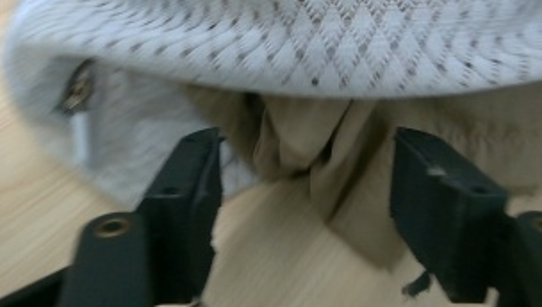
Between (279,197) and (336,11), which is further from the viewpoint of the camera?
(279,197)

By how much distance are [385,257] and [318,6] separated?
0.285 ft

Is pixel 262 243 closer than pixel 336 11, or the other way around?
pixel 336 11

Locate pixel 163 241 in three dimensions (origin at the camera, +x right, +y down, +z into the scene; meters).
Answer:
(-0.020, 0.016, 0.073)

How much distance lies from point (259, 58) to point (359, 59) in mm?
23

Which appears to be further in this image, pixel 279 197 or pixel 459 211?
pixel 279 197

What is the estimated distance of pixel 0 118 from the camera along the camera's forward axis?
15.9 centimetres

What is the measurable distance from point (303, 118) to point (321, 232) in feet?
0.18

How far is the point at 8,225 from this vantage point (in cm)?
14.2

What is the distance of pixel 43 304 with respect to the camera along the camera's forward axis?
0.215 feet

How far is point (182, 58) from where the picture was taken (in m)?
0.09

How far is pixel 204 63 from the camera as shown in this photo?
0.295ft

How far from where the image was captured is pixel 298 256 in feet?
0.46

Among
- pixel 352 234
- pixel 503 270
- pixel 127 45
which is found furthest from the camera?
pixel 352 234

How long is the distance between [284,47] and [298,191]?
0.225 ft

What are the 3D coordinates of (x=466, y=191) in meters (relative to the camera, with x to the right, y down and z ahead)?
(0.034, 0.007, 0.067)

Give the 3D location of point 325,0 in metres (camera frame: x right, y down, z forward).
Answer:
(0.012, -0.034, 0.085)

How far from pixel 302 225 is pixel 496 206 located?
0.274 feet

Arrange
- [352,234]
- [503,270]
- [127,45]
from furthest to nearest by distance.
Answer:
[352,234], [127,45], [503,270]

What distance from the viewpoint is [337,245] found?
14.0 centimetres

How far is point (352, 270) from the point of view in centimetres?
13.8

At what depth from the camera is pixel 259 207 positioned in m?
0.14
